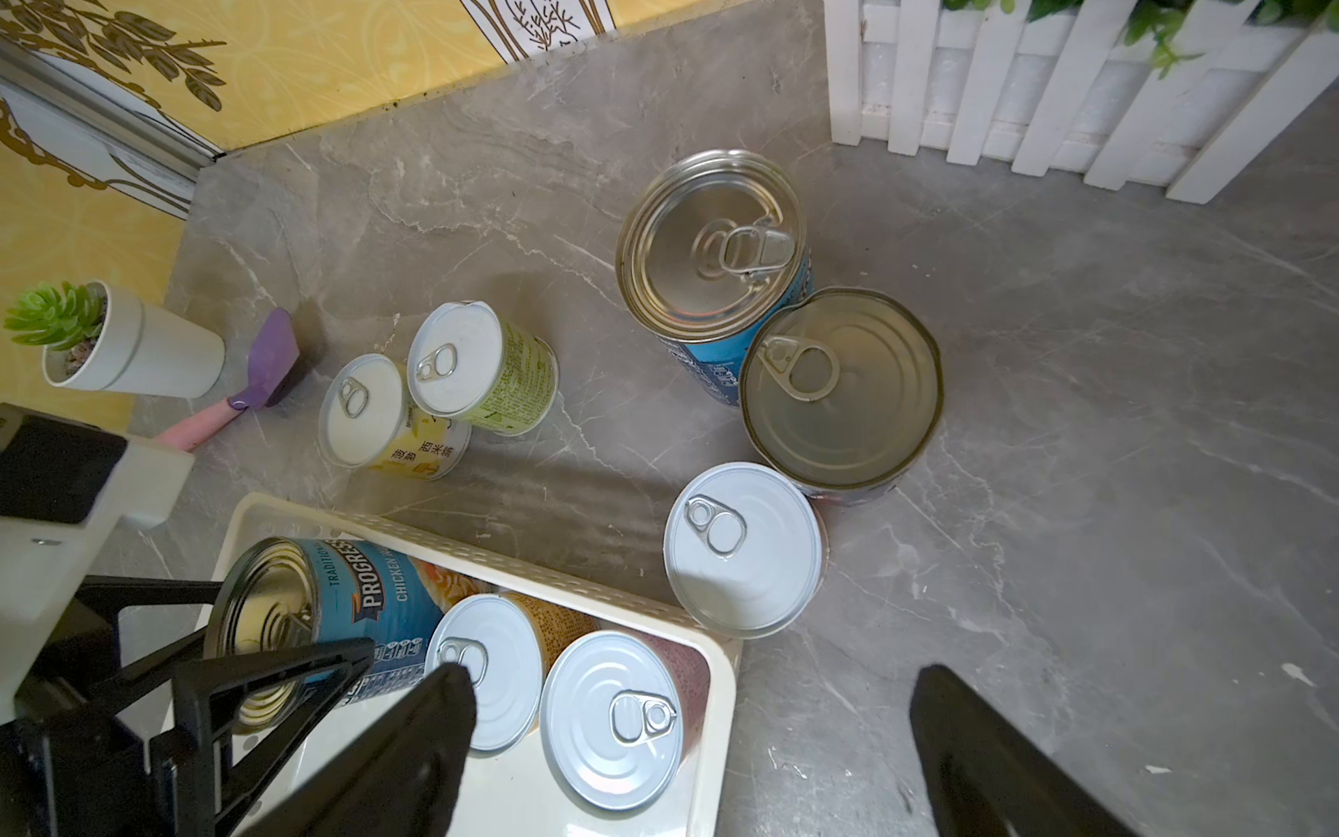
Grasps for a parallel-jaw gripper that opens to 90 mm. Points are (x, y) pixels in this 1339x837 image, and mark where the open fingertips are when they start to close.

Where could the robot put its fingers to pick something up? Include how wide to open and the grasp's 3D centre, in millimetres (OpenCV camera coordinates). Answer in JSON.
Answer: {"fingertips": [[690, 400], [845, 273]], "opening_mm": 90, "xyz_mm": [39, -37, 222]}

